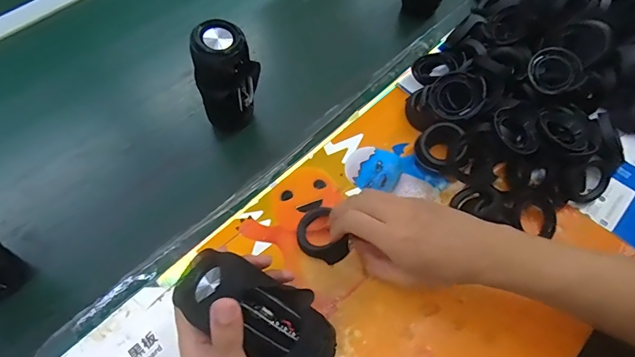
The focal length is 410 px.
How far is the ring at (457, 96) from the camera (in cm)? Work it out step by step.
Opposite edges: (429, 94), (486, 94)
Actual size ≈ 7.2 cm
Size in the image = 486 - 429 = 57 px
Depth = focal length · actual size / size in the image = 410 · 7.2 / 57 = 51.8 cm
